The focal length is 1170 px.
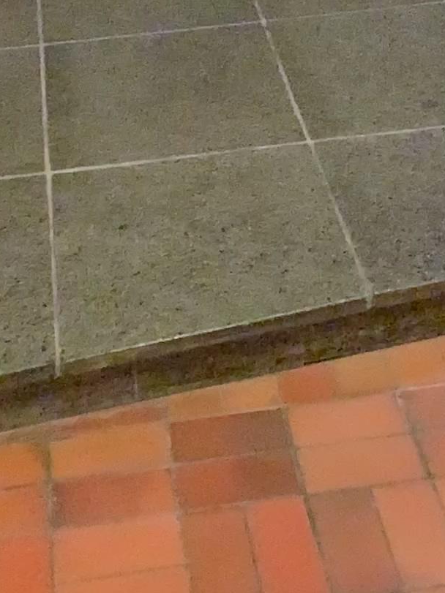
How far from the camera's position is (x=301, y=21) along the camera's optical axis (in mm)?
2868

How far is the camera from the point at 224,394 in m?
2.06

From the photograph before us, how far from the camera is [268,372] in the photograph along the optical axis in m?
2.08

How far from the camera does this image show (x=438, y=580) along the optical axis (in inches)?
68.4

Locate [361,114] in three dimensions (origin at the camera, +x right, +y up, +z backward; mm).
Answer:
(300, 393, -2499)

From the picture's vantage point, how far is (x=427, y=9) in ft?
9.45

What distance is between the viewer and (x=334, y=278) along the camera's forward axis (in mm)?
2050

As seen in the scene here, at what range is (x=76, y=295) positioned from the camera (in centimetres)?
205

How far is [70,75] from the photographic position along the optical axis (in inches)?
106

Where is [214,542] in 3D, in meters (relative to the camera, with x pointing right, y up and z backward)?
(-0.01, -0.38, -1.82)

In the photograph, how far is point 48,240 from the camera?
2.19 m
